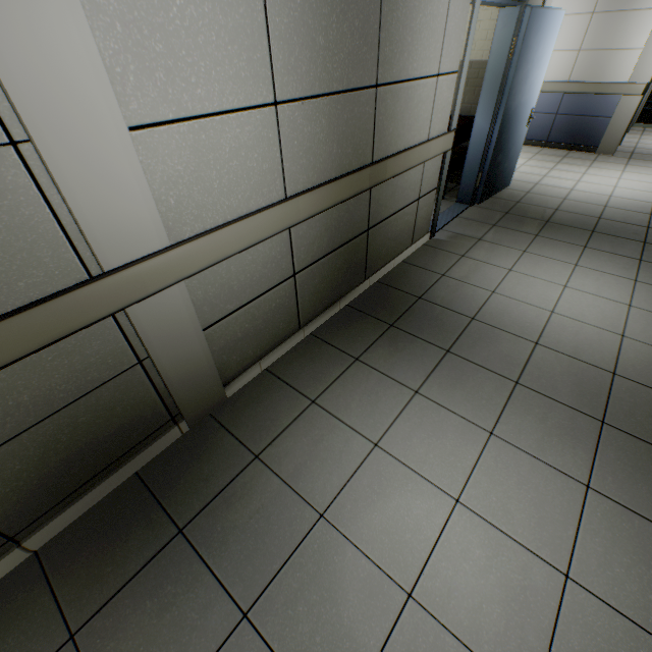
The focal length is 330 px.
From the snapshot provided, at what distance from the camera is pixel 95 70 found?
3.48ft

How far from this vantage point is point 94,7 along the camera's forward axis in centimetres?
102

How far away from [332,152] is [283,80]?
1.79 feet

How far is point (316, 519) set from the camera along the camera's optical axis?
1.65m

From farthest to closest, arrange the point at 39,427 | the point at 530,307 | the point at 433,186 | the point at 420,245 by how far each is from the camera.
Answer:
the point at 420,245 → the point at 433,186 → the point at 530,307 → the point at 39,427

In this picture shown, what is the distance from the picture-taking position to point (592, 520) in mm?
1609

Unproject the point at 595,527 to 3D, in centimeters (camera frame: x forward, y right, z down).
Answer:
(159, 131, 98)

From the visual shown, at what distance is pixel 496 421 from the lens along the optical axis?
204 centimetres

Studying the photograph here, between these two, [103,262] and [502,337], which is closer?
[103,262]

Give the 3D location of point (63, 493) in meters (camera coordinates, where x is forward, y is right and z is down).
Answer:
(1.60, -1.29, 0.82)

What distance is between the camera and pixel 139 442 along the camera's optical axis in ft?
6.00

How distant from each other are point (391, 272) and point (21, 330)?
292cm

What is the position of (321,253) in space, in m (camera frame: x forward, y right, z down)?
(2.44, -0.03, -0.54)

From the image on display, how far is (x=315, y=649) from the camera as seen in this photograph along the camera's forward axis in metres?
1.29

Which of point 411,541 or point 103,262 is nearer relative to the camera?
point 103,262

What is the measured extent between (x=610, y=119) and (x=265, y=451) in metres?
8.56

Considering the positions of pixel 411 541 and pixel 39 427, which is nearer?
pixel 39 427

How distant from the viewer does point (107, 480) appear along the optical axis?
1742mm

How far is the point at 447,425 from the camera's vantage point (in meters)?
2.03

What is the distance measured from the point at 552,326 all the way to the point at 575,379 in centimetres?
58

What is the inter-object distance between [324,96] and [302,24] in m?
0.34

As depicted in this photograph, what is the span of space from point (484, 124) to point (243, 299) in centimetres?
396

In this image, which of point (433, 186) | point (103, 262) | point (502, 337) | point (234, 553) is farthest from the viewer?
point (433, 186)
